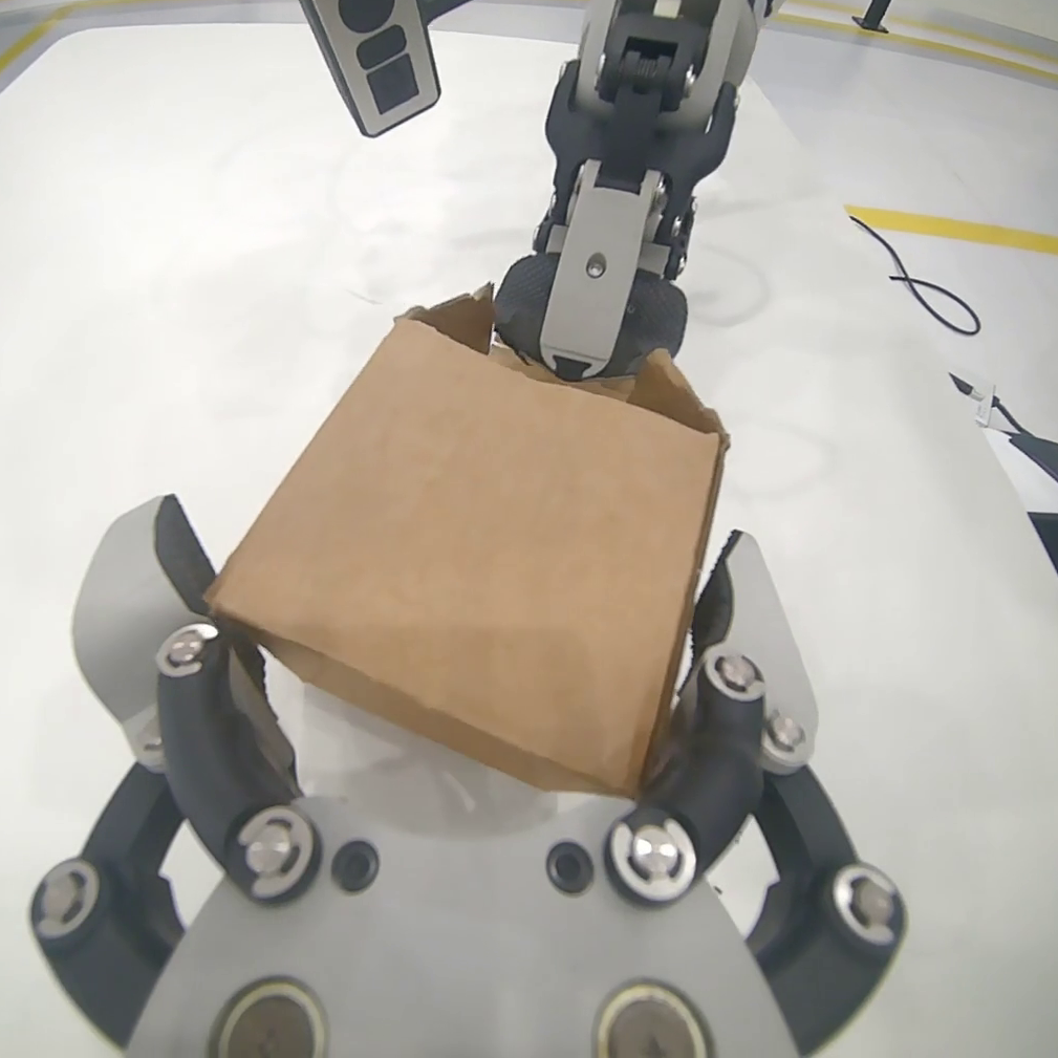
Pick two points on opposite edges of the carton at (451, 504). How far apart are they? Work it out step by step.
Real size: about 8.5 cm
Edges: (309, 442), (691, 610)
Size in the image = sqrt((691 - 309)^2 + (610 - 442)^2) = 417 px
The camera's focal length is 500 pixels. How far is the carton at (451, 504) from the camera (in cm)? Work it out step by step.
Distance from the camera = focal length * real size / size in the image = 500 * 8.5 / 417 = 10.2 cm
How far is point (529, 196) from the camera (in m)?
0.29
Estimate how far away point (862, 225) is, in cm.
130.1
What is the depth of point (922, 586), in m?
0.19
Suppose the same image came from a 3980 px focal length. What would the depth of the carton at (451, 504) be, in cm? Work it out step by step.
Distance from the camera = focal length * real size / size in the image = 3980 * 8.5 / 417 = 81.1 cm
